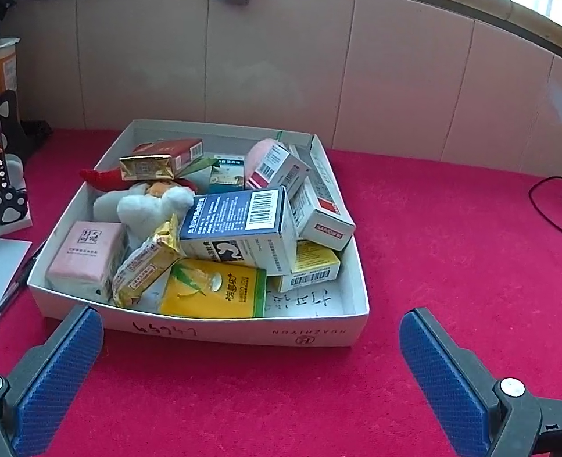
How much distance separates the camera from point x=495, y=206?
It's roughly 473 millimeters from the lens.
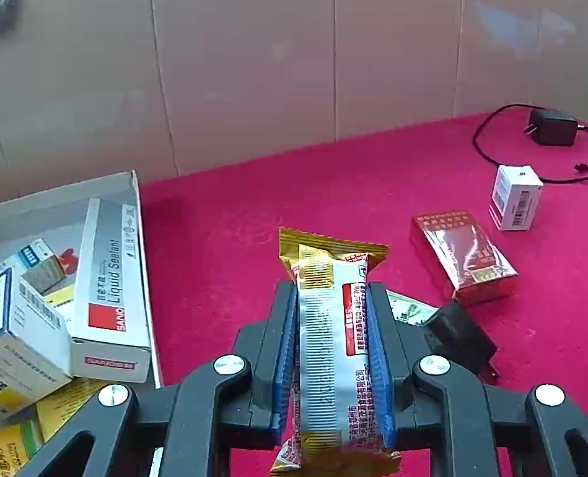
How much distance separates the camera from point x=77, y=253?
It's roughly 304 millimeters from the lens.
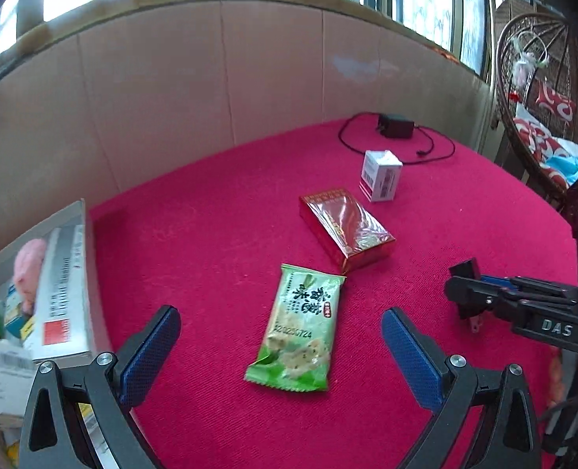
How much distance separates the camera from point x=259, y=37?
It's roughly 280 millimeters from the lens.
